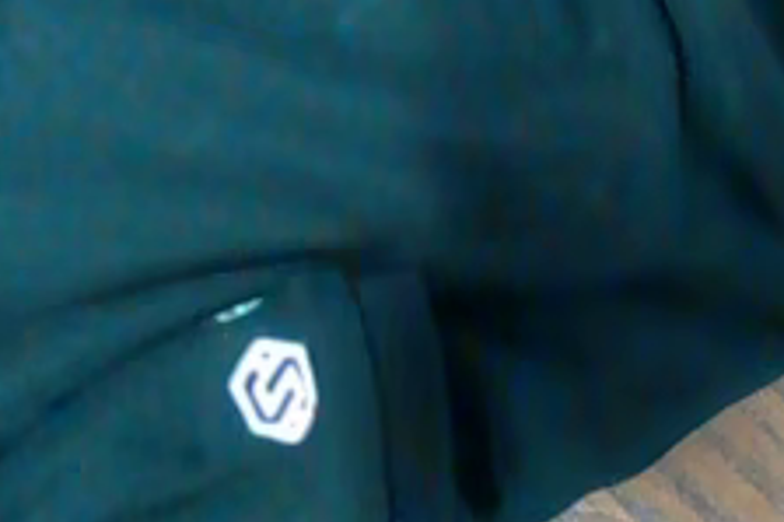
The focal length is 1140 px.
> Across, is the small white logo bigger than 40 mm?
no
